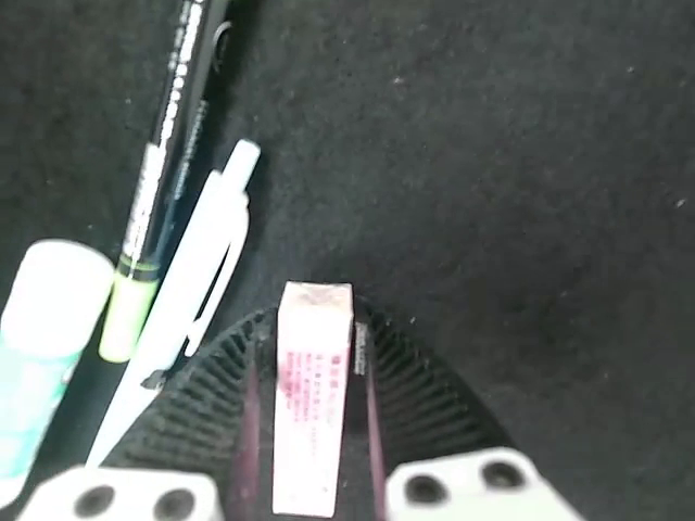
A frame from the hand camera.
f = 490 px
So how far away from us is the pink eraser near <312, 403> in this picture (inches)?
4.9 inches
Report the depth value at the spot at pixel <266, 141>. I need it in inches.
4.6 inches
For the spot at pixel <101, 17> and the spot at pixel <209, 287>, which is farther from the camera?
The spot at pixel <209, 287>
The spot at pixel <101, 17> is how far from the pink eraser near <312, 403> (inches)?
4.0 inches
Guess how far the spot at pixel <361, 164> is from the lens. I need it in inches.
4.7 inches
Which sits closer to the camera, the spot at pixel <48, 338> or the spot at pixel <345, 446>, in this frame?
The spot at pixel <48, 338>
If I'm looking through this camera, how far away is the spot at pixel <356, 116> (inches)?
4.5 inches
